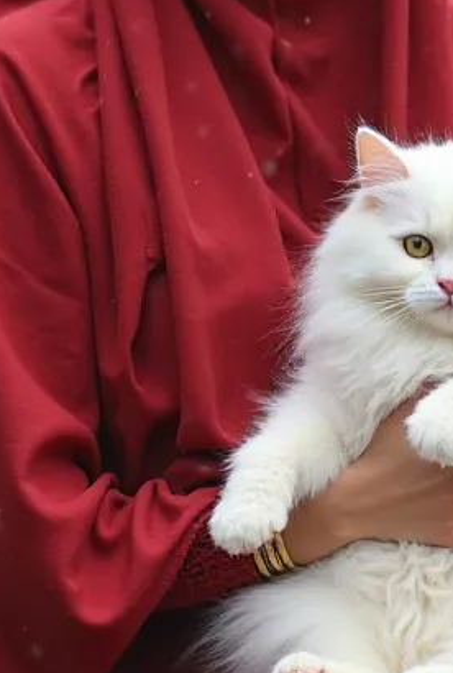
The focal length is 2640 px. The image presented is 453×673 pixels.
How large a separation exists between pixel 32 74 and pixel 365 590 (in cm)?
79

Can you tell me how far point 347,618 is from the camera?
331 cm

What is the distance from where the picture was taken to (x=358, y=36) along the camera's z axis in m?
3.70

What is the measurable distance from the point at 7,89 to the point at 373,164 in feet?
1.58

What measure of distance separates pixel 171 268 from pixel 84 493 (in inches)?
12.1

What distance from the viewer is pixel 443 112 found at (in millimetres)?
3693

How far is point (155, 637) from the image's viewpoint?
3.52m

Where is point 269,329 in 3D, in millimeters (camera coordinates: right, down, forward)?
(57, -10, 3458)

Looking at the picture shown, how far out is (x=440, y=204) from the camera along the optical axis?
3274mm

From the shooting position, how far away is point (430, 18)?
3.65 m

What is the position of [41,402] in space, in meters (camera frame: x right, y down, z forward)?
(-0.23, 0.08, 3.31)

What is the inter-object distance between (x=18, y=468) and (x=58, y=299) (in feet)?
0.77

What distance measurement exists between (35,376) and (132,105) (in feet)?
1.29

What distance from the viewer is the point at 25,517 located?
10.7ft

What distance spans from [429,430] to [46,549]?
50 cm

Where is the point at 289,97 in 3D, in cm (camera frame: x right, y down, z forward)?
(9, -33, 361)

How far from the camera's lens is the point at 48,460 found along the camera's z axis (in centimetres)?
330

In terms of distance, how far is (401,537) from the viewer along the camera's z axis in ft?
10.9
